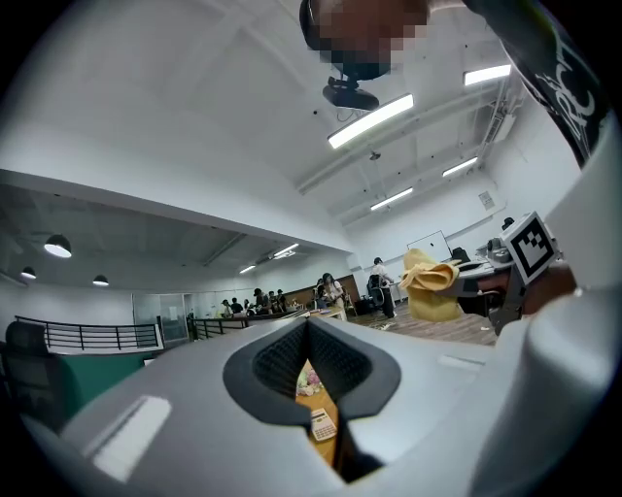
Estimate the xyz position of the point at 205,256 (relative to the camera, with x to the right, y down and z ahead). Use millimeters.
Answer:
(-3787, 300, 4561)

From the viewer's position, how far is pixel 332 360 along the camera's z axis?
76 mm

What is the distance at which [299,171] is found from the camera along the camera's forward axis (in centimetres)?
293.6

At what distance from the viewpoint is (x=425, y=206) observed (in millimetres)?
4241

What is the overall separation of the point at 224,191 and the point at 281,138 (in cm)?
148.0

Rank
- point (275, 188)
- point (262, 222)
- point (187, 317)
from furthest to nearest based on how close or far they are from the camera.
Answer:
point (187, 317), point (275, 188), point (262, 222)

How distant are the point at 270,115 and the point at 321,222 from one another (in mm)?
2568

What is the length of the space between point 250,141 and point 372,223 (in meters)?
4.55

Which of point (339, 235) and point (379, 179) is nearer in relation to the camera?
point (379, 179)

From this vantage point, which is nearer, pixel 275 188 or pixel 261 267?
pixel 275 188

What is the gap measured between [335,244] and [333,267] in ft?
5.13

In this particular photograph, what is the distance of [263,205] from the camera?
6.826ft

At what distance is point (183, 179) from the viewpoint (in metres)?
1.09

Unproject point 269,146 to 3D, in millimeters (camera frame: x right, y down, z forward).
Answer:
(-741, -1805, 2222)

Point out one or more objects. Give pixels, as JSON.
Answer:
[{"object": "small calculator", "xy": [323, 424]}]

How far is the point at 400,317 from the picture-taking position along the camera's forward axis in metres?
3.12

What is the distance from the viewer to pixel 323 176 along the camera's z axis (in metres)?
3.04

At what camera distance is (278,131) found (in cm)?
202.3
